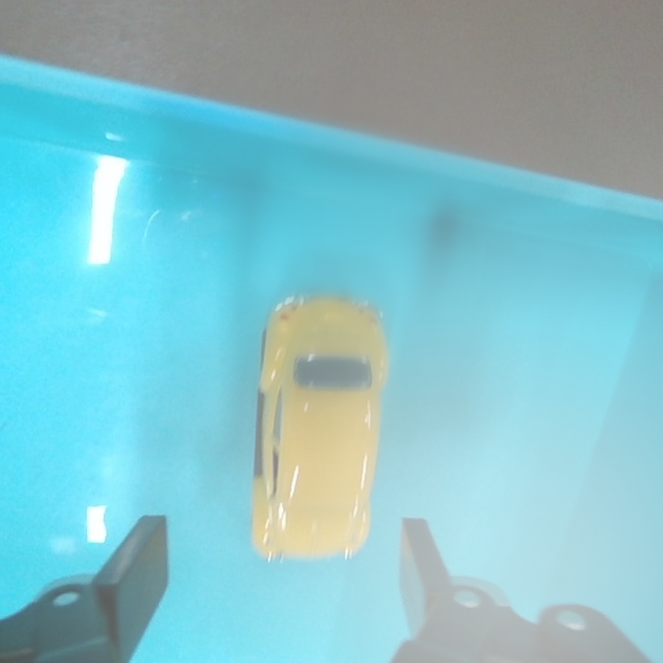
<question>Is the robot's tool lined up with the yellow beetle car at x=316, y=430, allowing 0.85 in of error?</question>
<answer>No</answer>
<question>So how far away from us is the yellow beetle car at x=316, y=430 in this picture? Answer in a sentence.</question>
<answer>Seen from the camera, the yellow beetle car at x=316, y=430 lies at a depth of 7 in.</answer>
